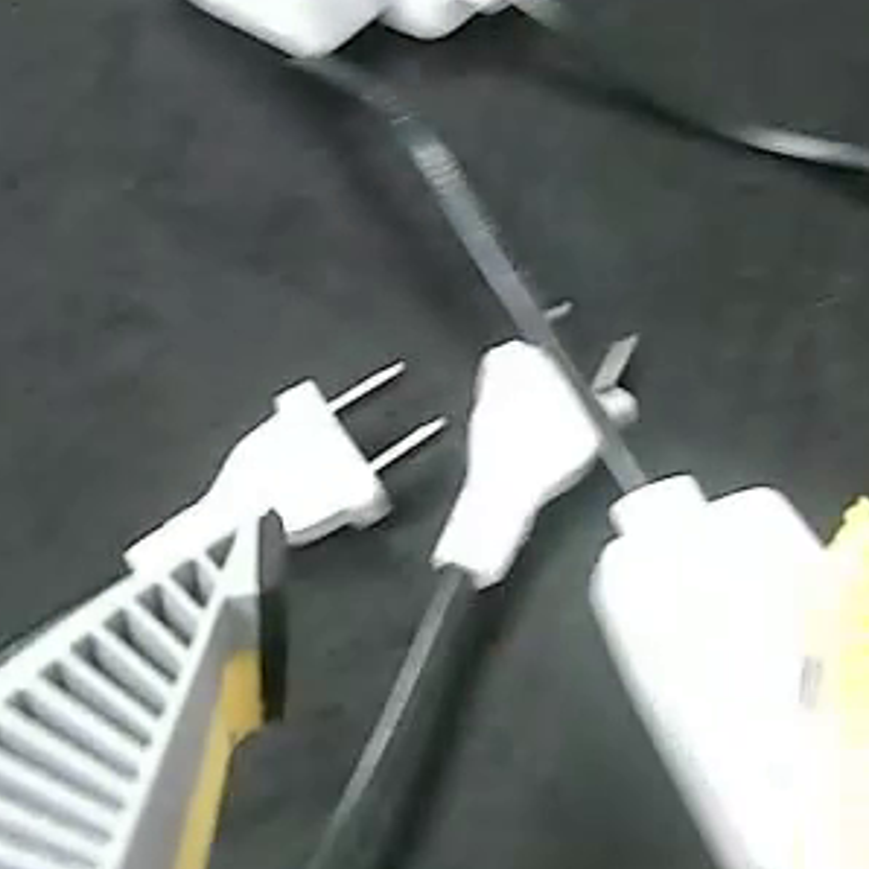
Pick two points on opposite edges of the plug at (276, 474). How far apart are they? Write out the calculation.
Actual size: about 2.1 cm
Edge pixels: (242, 441), (334, 530)
Size in pixels = sqrt((334 - 242)^2 + (530 - 441)^2) = 128 px
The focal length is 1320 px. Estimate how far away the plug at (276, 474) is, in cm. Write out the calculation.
Depth = focal length * actual size / size in pixels = 1320 * 2.1 / 128 = 21.7 cm
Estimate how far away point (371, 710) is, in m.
0.198
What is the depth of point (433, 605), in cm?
20.1
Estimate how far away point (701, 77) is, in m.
0.261
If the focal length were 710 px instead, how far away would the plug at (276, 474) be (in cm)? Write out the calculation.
Depth = focal length * actual size / size in pixels = 710 * 2.1 / 128 = 11.6 cm
